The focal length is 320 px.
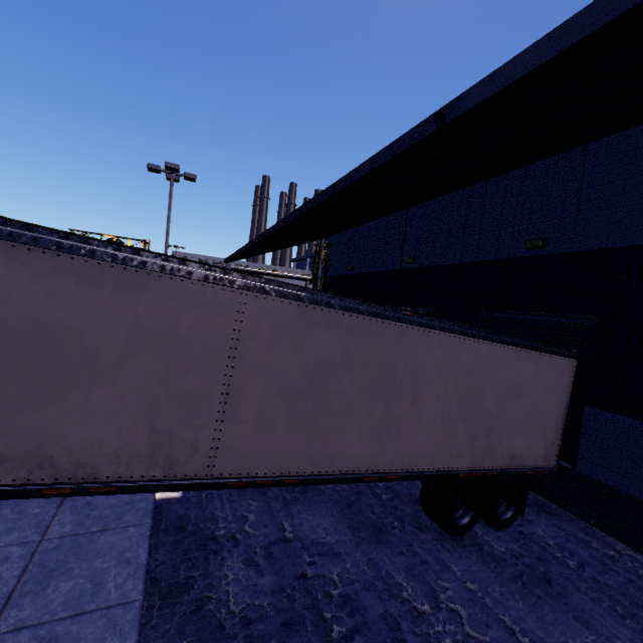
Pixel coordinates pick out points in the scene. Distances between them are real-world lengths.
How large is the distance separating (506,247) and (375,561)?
8.47 m

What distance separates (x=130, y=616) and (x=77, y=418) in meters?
2.08

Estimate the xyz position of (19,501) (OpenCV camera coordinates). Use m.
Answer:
(-4.44, 2.65, 4.73)

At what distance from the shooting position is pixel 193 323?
3.95 m

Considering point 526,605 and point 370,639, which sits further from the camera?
point 526,605

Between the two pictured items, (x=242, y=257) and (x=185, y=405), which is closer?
(x=185, y=405)

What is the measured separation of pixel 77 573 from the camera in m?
3.68

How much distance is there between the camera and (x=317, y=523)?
596 cm

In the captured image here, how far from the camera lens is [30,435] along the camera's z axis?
3395 millimetres

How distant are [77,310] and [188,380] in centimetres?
139

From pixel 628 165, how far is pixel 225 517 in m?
10.7

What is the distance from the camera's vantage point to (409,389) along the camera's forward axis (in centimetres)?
540

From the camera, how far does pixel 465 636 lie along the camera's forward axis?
4199 mm

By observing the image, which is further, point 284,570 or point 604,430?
point 604,430

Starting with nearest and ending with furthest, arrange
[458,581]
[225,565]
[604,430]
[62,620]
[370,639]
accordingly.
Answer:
[62,620]
[370,639]
[225,565]
[458,581]
[604,430]

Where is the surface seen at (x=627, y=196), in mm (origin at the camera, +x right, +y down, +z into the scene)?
(6453, -2638, 6781)

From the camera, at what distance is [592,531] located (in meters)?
7.28

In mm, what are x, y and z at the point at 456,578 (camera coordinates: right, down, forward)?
(2180, 4142, 5188)

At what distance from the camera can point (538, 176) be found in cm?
855

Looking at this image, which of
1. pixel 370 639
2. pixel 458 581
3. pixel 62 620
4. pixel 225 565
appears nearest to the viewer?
pixel 62 620

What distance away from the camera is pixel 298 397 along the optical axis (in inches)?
181

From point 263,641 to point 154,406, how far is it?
3.00m

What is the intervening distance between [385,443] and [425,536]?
243 cm
